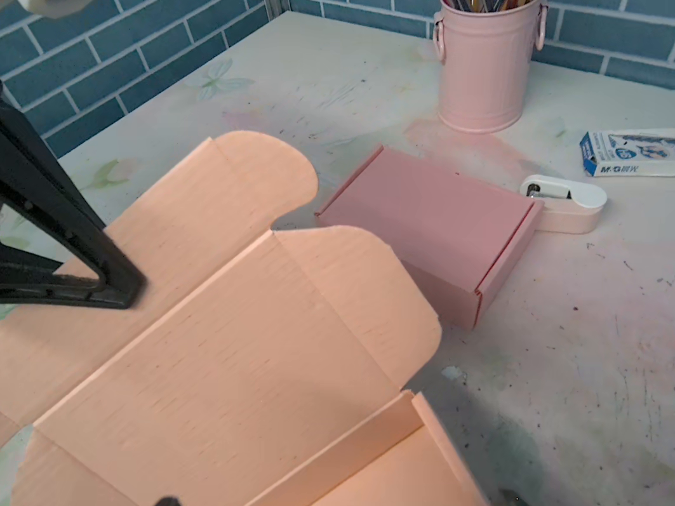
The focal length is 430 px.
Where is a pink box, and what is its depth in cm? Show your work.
Pixel: (457, 227)
Edge pixels: (354, 172), (509, 273)
Span in the image = √((509 − 354)² + (273 − 172)²) = 185 px
Actual span ≈ 15.7 cm
Depth = focal length × actual span / span in the image = 430 × 15.7 / 185 = 36.5 cm
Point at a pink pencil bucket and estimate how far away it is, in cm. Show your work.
Pixel: (482, 42)
Edge pixels: (489, 12), (497, 131)
Span in the image = √((497 − 489)² + (131 − 12)²) = 119 px
Actual span ≈ 11.4 cm
Depth = focal length × actual span / span in the image = 430 × 11.4 / 119 = 41.2 cm
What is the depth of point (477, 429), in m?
0.28
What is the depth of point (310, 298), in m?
0.19
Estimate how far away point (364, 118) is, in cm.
52.3
